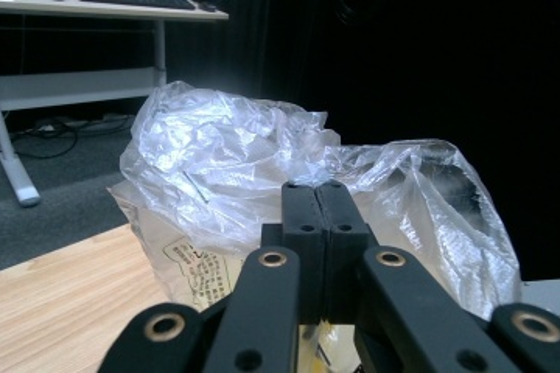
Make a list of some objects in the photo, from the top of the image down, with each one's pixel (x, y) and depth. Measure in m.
- black cable: [126, 122], 2.065 m
- black cable: [63, 129], 1.837 m

